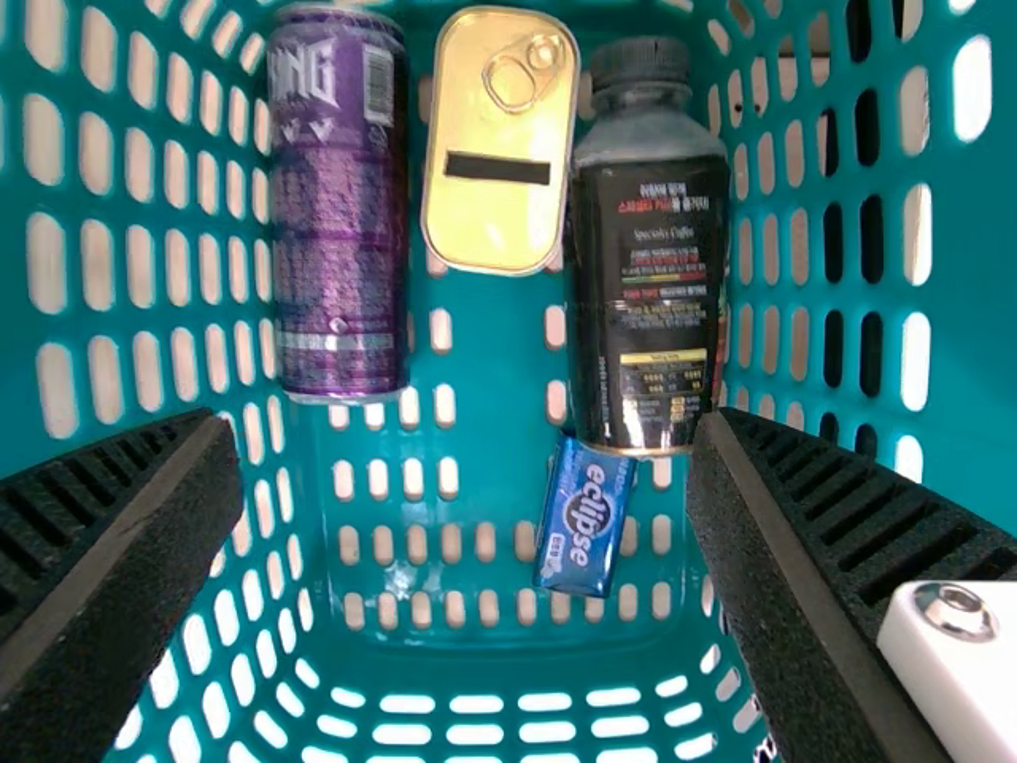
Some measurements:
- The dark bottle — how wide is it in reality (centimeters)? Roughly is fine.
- 6 centimeters
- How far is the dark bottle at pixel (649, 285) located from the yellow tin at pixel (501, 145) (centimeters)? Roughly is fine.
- 8 centimeters
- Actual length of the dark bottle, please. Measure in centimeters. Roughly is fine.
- 17 centimeters
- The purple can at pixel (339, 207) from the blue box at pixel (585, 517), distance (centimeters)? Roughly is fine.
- 18 centimeters
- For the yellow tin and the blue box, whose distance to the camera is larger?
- the blue box
